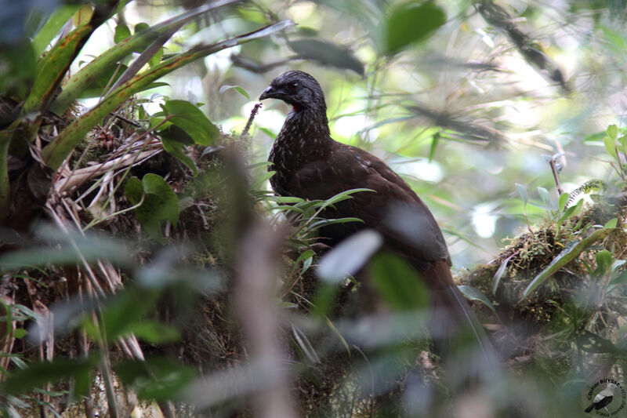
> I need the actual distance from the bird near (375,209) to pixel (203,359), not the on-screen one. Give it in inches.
13.2in
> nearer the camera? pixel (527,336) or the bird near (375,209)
pixel (527,336)
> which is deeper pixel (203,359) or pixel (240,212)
pixel (203,359)
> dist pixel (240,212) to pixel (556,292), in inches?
20.5in
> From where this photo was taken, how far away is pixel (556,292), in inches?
32.8in
